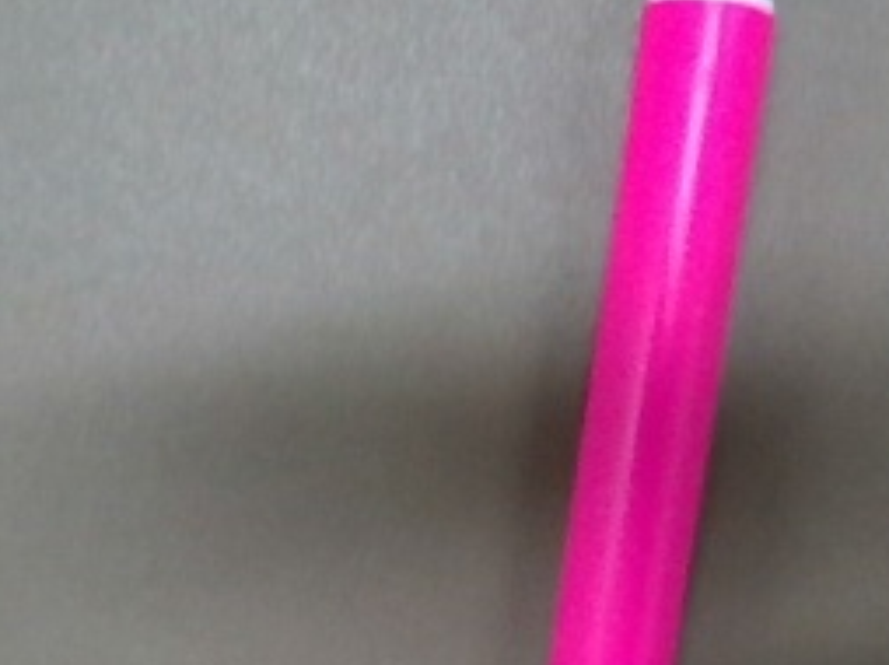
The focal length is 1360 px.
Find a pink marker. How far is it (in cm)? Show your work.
Pixel: (705, 26)
Endpoints: (574, 485), (698, 504)
Apparent size = √((698 − 574)² + (504 − 485)²) = 125 px
Actual size ≈ 1.4 cm
Distance from the camera = focal length × actual size ÷ apparent size = 1360 × 1.4 ÷ 125 = 15.2 cm
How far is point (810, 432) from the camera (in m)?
0.168
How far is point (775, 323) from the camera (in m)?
0.166
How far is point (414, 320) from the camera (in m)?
0.168
